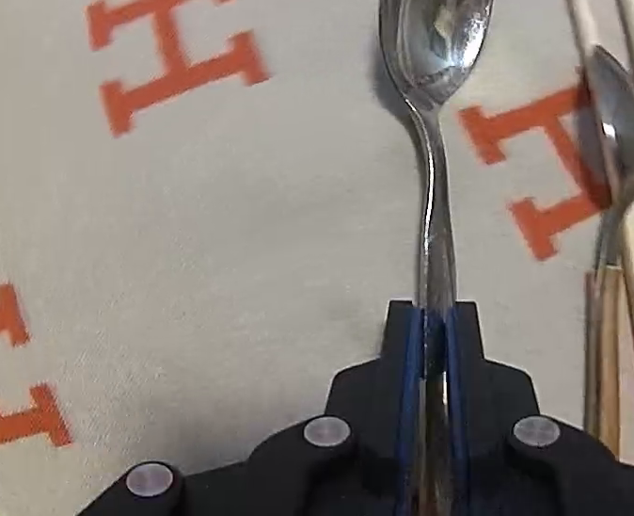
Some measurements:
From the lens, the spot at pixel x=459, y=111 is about 15 centimeters away.
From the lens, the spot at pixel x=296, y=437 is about 9 centimeters away.
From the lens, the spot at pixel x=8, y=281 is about 14 centimeters away.
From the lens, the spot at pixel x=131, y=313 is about 14 centimeters away.
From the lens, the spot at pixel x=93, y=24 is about 15 centimeters away.
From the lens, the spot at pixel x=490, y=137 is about 14 centimeters away.
